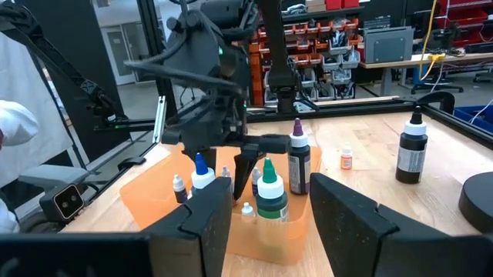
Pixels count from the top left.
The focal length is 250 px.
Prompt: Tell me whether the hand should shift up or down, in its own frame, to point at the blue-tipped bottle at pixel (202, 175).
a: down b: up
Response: a

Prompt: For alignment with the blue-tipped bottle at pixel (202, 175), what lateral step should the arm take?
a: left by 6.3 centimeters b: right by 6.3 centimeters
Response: a

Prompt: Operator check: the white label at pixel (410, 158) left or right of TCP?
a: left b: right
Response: b

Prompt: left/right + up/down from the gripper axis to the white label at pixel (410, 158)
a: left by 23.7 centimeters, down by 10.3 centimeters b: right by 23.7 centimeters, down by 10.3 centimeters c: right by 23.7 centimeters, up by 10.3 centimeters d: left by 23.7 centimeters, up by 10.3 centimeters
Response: b

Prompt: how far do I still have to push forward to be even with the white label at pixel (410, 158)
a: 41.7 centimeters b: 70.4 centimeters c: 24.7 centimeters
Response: c

